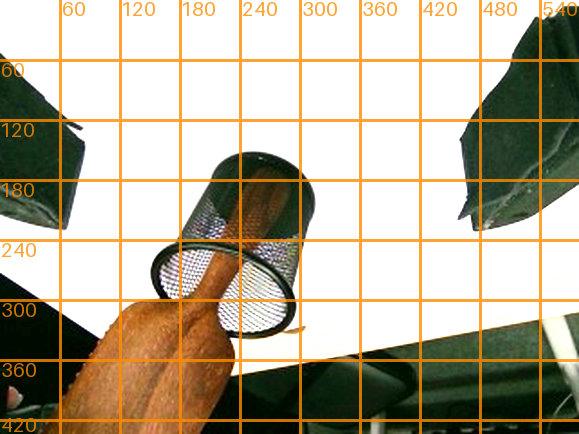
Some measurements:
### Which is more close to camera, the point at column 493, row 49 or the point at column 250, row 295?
It's the point at column 493, row 49.

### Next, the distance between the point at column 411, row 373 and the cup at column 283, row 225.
Estimated: 82.7 cm.

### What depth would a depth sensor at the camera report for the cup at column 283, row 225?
24.6 cm.

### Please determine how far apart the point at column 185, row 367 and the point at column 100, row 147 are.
About 18.2 cm, straight-line.

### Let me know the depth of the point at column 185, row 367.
Approximately 24.1 cm.

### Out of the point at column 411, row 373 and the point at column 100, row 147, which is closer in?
The nearer one is the point at column 100, row 147.

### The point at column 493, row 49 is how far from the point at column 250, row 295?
About 21.6 cm, straight-line.

